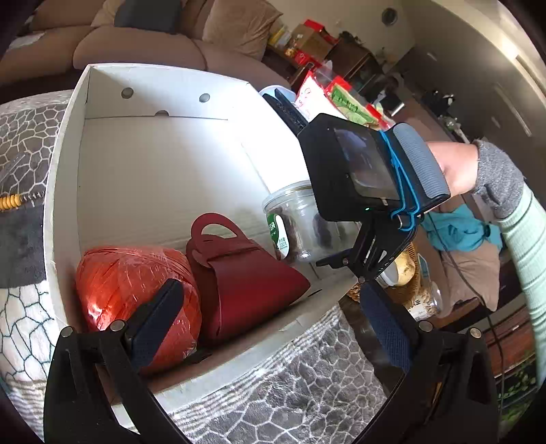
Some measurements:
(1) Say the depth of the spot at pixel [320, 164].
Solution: 151 millimeters
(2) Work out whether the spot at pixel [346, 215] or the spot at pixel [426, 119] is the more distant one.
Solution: the spot at pixel [426, 119]
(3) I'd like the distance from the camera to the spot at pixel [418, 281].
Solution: 424 millimeters
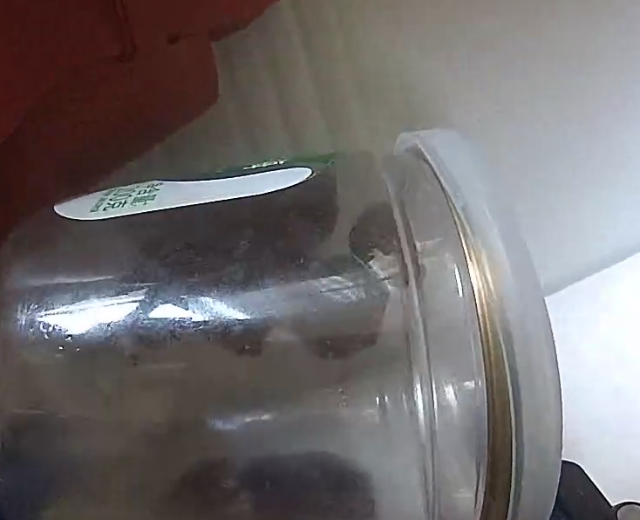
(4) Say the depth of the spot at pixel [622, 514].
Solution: 71 millimeters
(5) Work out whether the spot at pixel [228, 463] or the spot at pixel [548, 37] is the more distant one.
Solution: the spot at pixel [548, 37]
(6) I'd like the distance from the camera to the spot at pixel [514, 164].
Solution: 188 millimeters
